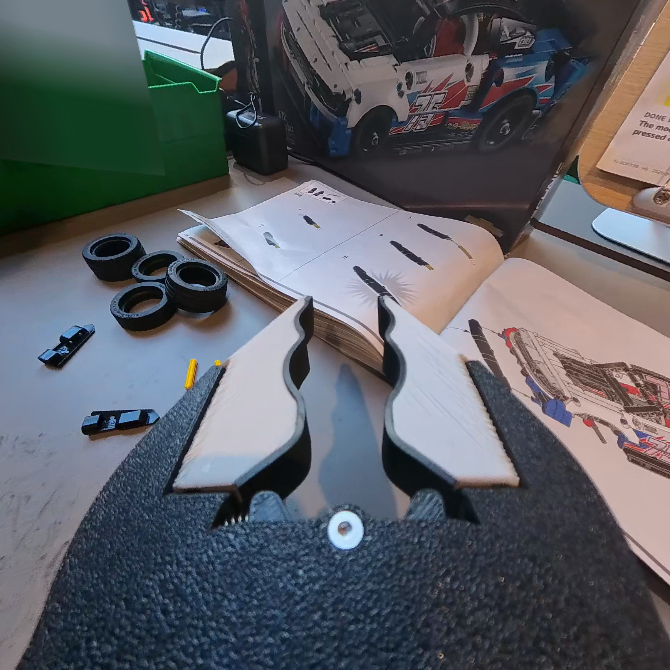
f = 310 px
Please determine how far apart the point at (612, 111) and the point at (97, 211) are. Give it in cm.
Answer: 52.2cm or so.
Say which is more distant from the camera: the point at (582, 512) or the point at (612, 111).
Answer: The point at (612, 111) sits farther back.
Tell me the distance between the camera and the point at (103, 402). Give it in cm.
Answer: 20.4cm or so.
Q: distance between the point at (451, 44) and the point at (205, 60) (cm)?
Answer: Approximately 57.1cm.
